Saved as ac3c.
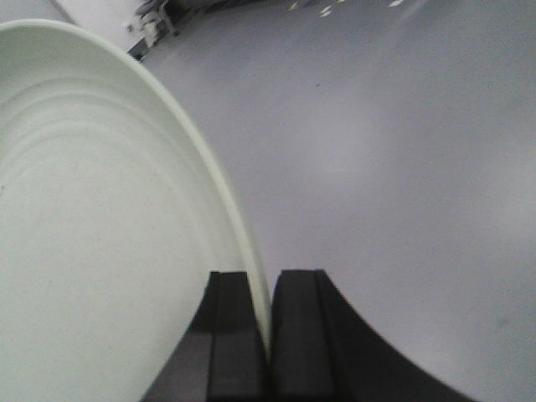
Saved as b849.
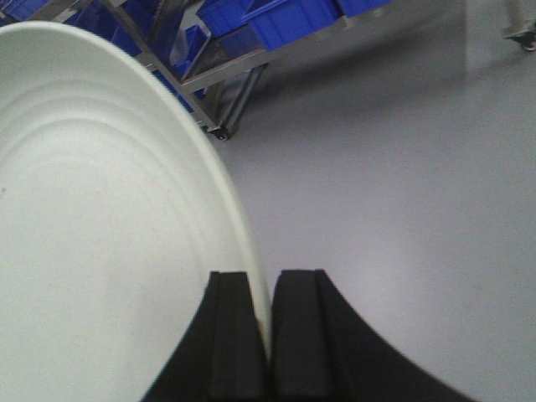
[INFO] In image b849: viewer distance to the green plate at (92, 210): 0.17 m
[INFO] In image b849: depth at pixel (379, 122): 1.64 m
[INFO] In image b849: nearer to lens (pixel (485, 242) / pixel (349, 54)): Pixel (485, 242)
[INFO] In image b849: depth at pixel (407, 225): 1.27 m
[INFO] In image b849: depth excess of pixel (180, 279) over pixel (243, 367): 0.07 m
